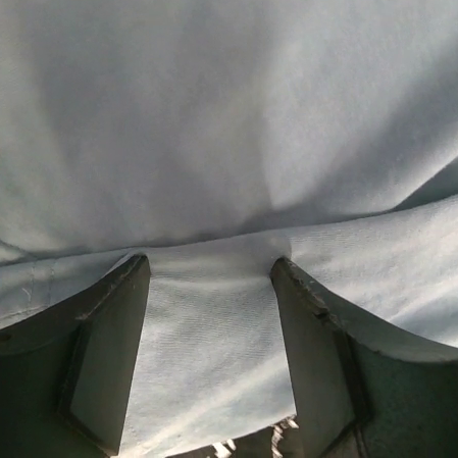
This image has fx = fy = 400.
Current distance from fingertips to the cloth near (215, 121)? Use centimetres.
Answer: 5.5cm
